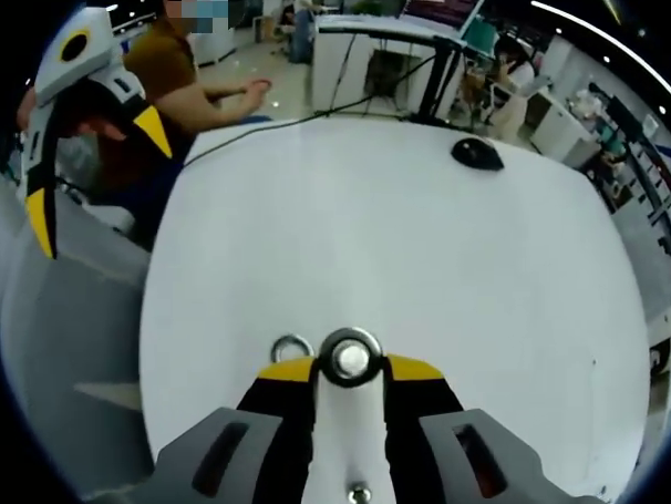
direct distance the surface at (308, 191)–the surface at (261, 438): 25 cm.
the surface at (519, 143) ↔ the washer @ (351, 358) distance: 265 cm.
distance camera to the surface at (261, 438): 4 cm.
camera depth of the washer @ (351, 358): 13 cm.
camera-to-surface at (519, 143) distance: 163 cm.
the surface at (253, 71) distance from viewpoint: 243 cm.
